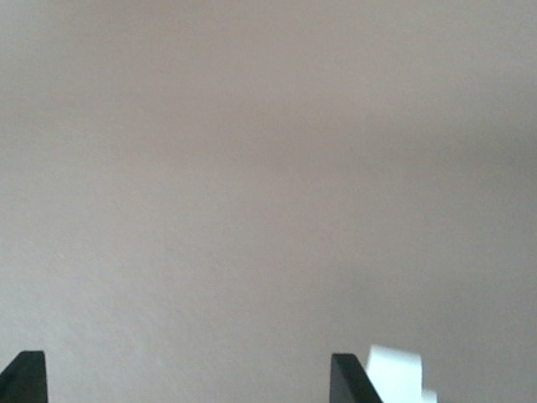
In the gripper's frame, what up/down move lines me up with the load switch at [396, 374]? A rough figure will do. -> 3 centimetres down
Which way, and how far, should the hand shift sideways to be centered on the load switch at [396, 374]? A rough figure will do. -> 10 centimetres right
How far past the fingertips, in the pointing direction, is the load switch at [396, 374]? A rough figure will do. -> About 7 centimetres
